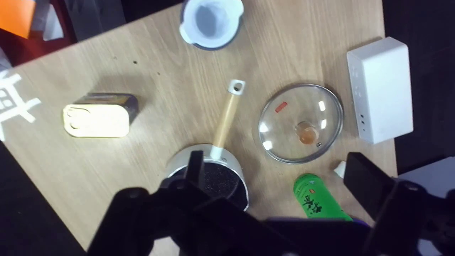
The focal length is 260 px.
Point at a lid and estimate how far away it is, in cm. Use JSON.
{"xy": [297, 116], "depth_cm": 52.3}
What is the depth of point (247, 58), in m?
0.48
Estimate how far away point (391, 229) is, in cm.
8.1
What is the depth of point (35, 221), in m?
1.47
